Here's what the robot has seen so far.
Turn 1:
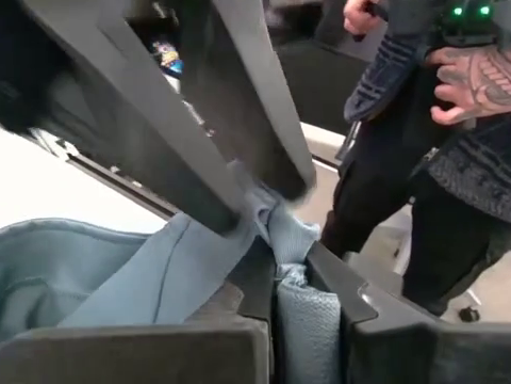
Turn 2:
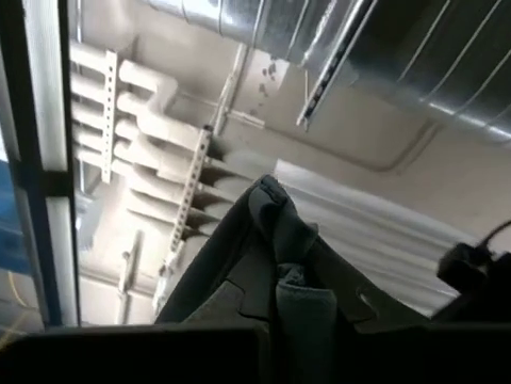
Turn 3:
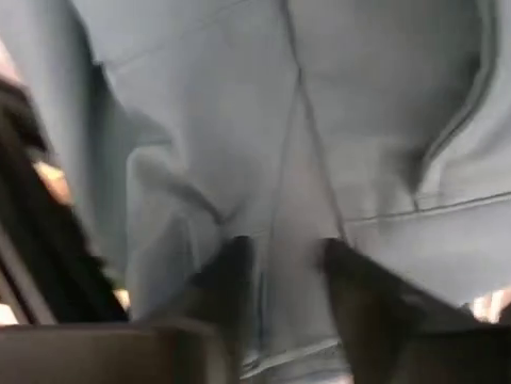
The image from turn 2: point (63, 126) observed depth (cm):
82
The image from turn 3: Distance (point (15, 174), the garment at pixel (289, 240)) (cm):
9
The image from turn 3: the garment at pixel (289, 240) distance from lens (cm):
11
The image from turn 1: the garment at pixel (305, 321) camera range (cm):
6
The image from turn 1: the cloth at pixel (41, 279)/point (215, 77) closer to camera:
point (215, 77)
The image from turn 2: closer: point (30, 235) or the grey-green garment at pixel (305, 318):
grey-green garment at pixel (305, 318)
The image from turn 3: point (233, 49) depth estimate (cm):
10
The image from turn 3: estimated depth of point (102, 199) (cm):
12
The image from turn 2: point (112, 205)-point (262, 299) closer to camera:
point (262, 299)
